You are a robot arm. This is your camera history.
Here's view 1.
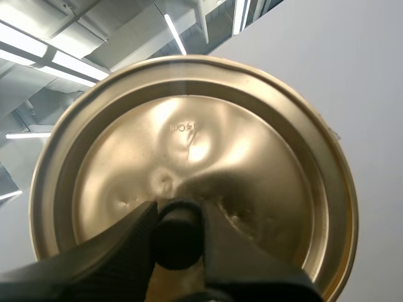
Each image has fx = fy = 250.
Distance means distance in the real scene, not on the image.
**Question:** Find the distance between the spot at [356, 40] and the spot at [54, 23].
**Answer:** 2.55 metres

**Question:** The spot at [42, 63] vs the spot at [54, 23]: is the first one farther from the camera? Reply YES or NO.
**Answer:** NO

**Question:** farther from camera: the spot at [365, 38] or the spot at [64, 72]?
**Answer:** The spot at [64, 72]

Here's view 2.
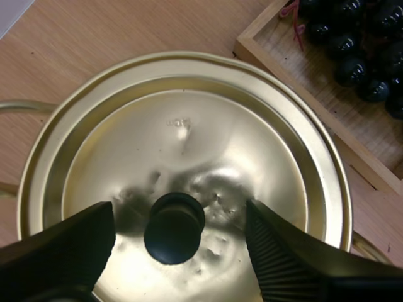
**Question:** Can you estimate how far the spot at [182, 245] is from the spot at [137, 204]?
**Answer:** 0.05 metres

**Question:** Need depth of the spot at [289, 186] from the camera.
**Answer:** 0.13 metres

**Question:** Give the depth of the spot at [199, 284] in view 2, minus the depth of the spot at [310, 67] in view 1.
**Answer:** -0.36 metres

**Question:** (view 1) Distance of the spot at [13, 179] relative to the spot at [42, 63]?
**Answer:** 2.14 metres

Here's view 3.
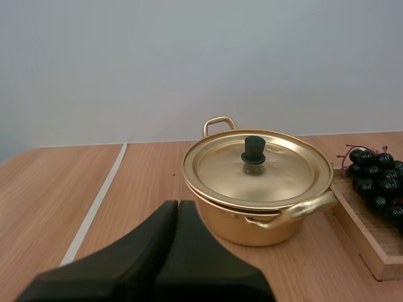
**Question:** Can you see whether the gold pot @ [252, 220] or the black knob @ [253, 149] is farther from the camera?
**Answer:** The black knob

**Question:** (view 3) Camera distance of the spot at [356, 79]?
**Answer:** 0.45 metres

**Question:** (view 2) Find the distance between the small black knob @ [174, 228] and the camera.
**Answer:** 0.11 metres

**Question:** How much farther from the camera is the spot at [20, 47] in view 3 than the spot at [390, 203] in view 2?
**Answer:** 0.21 metres

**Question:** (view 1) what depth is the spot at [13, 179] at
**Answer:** 2.71 metres

